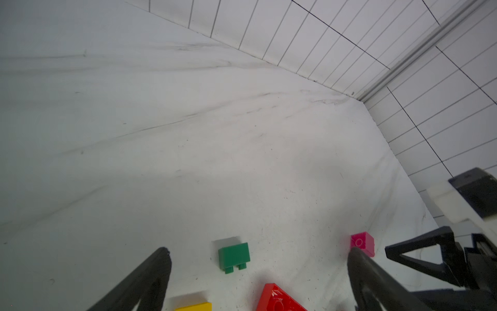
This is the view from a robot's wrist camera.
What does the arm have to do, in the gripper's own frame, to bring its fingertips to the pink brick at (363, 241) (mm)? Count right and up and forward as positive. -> [177, -164, 139]
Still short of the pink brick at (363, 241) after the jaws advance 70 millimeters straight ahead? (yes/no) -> yes
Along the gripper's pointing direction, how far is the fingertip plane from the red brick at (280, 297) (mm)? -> 42
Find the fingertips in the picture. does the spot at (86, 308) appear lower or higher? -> lower
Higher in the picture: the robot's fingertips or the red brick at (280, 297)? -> the robot's fingertips
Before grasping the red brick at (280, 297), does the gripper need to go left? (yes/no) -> no
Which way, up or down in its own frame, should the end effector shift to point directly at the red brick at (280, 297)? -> down
